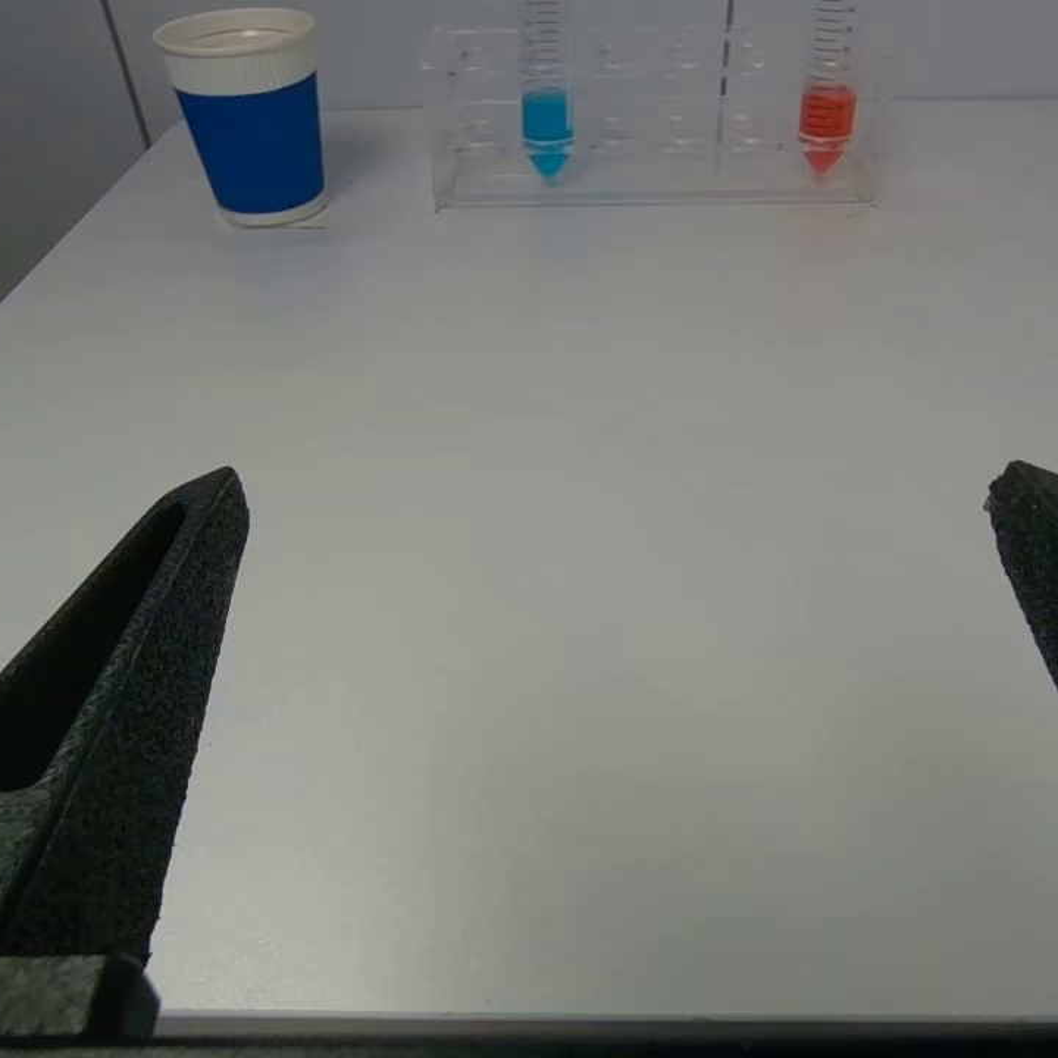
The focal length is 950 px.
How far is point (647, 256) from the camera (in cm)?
46.6
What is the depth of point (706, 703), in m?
0.262
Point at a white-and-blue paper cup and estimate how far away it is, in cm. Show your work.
Pixel: (241, 53)
Endpoints: (187, 121), (319, 113)
Size in the image = √((319 - 187)² + (121 - 113)²) = 132 px
Real size ≈ 6.4 cm
Distance from the camera = focal length × real size / size in the image = 950 × 6.4 / 132 = 46.1 cm
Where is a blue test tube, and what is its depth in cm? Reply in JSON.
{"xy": [554, 134], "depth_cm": 50.2}
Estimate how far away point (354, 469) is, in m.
0.345
